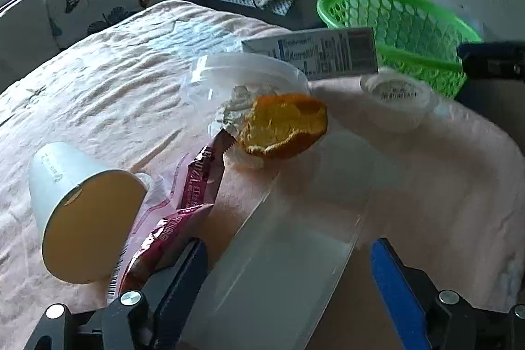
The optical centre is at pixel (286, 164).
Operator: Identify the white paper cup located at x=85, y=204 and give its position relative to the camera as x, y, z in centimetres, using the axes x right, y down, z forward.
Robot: [-10.0, 1.7, 11.4]
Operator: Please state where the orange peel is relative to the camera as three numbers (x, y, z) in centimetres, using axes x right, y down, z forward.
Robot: [-0.1, -2.3, 14.8]
